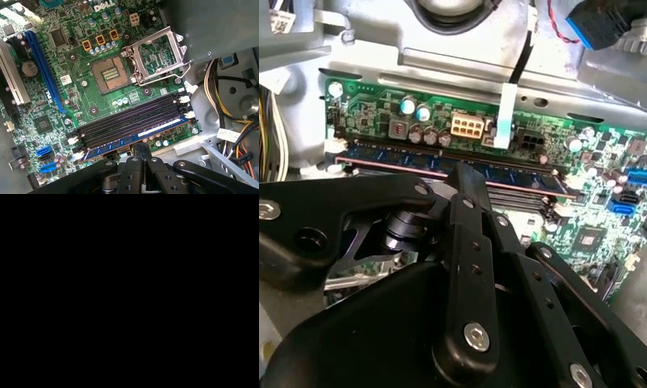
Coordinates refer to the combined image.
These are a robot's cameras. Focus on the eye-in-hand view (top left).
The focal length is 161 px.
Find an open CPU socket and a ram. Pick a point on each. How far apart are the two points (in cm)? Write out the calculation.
Open CPU socket: pixel (109, 74), depth ≈ 21.0 cm
Ram: pixel (135, 137), depth ≈ 19.3 cm
Difference in the image plane ≈ 8.5 cm
Depth difference = 21.0 - 19.3 = 1.7 cm
Straight-line distance = √(difference in the image plane² + depth difference²) = √(8.5² + 1.7²) = 8.7 cm
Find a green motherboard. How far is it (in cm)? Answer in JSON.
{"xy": [81, 86], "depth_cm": 21.3}
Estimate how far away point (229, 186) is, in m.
0.08
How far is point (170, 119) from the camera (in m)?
0.21
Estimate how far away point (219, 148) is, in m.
0.22
